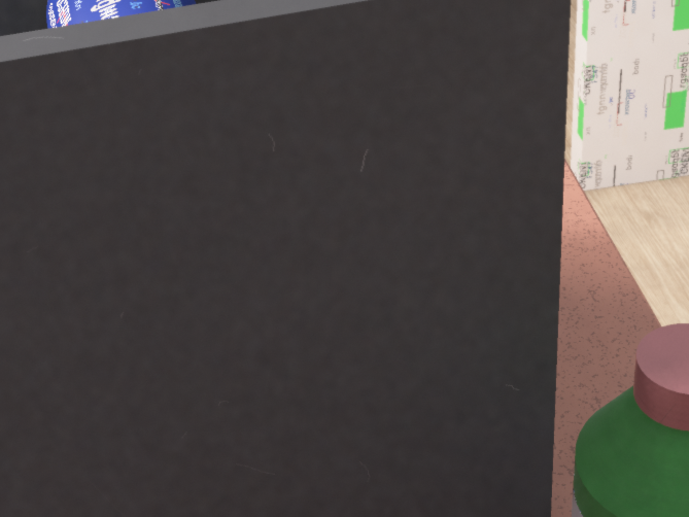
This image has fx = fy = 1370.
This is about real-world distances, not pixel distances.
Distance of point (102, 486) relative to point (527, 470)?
14.0 centimetres
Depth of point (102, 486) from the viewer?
41.1 centimetres
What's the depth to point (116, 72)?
33.6 centimetres
